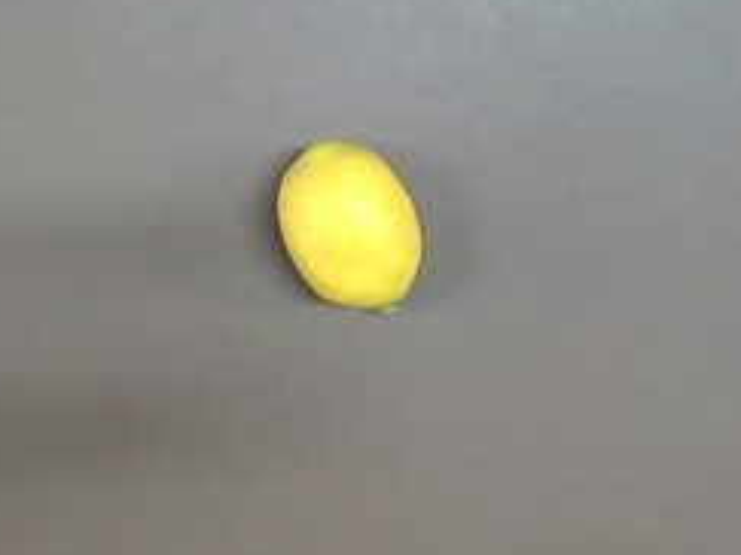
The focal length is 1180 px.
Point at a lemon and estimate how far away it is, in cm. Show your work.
Pixel: (349, 227)
Endpoints: (349, 144), (349, 306)
Span in the image = 306 − 144 = 162 px
True span ≈ 7.6 cm
Distance from the camera = focal length × true span ÷ span in the image = 1180 × 7.6 ÷ 162 = 55.4 cm
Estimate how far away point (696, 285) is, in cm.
59.9
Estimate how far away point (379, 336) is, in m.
0.606
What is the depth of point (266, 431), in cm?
61.5
